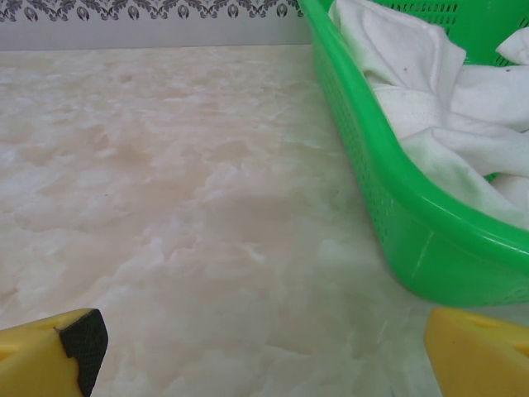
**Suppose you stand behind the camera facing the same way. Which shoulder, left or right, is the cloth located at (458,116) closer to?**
Right.

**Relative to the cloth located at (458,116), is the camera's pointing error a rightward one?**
No.

